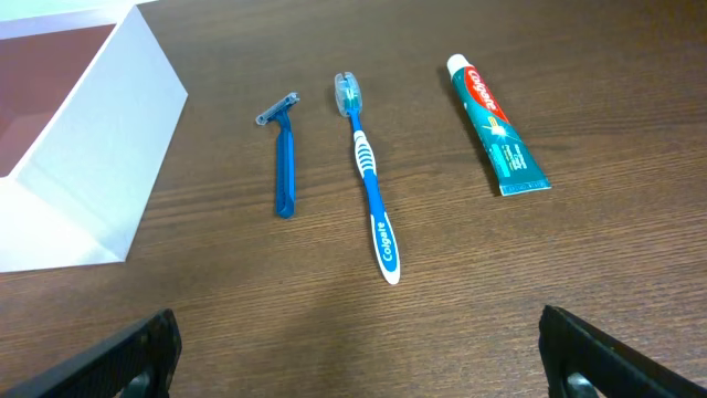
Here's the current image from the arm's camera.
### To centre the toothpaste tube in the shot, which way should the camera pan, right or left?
right

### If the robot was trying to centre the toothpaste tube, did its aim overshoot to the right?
no

